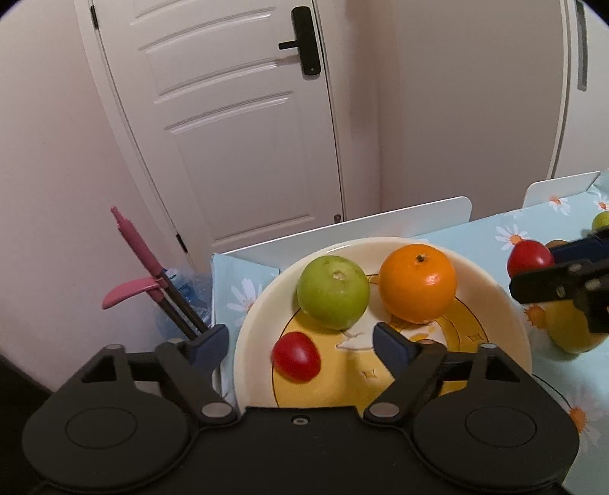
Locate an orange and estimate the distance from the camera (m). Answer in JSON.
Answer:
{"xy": [418, 284], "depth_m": 0.180}

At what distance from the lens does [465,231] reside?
0.274 m

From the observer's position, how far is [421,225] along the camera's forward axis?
0.893 ft

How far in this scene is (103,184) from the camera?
29.34 inches

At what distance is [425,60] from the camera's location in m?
0.580

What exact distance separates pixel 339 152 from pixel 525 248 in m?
1.090

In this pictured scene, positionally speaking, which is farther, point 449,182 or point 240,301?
point 449,182

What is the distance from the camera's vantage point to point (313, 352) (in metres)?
0.183

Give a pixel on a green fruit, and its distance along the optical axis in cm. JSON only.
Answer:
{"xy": [333, 291], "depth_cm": 18.6}

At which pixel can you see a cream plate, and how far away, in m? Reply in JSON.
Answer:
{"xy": [491, 293], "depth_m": 0.182}

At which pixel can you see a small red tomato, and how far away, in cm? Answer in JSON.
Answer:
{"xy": [297, 356], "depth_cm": 17.9}

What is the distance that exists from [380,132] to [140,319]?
3.828 ft

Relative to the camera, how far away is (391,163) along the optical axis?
1.071 m

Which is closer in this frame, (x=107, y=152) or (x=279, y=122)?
(x=107, y=152)

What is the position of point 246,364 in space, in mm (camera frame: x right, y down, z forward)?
(-36, 66, 176)

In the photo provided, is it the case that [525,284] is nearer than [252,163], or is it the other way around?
[525,284]

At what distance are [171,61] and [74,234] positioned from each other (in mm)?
668

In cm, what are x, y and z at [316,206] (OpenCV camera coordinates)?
(6.8, -25.8, 127.9)

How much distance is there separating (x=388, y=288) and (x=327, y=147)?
1.026 metres

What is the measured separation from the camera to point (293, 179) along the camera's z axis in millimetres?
1162

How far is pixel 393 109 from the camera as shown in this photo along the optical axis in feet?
2.896
